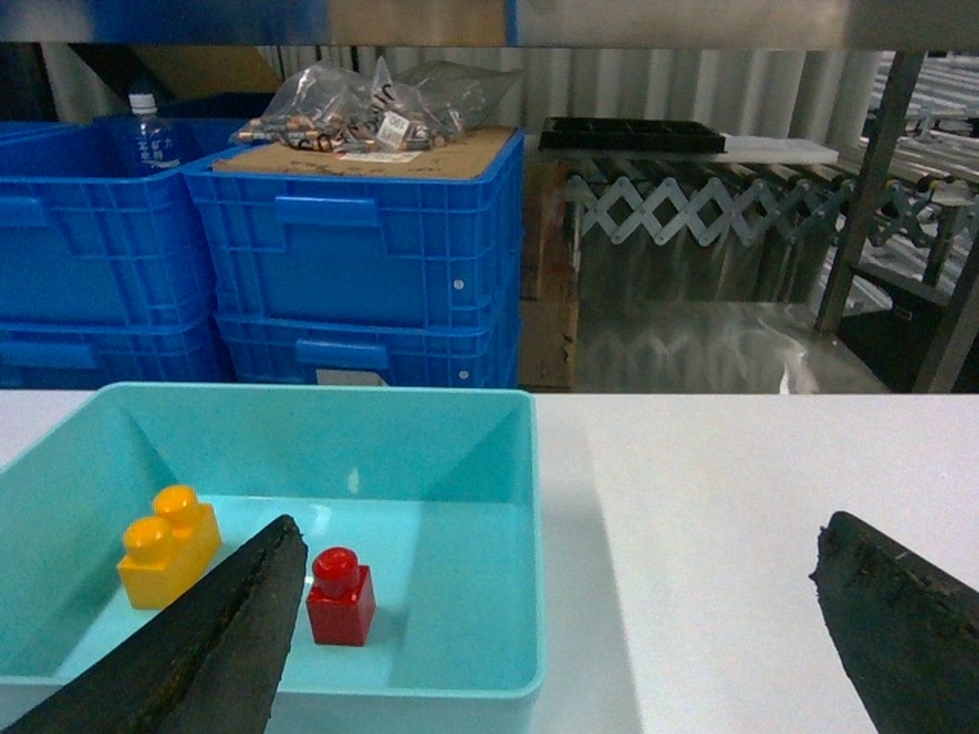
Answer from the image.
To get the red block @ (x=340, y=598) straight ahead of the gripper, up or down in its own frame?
down
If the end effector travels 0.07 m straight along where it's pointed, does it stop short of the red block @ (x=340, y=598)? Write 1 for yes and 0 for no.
1
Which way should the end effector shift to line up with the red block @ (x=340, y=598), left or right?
left
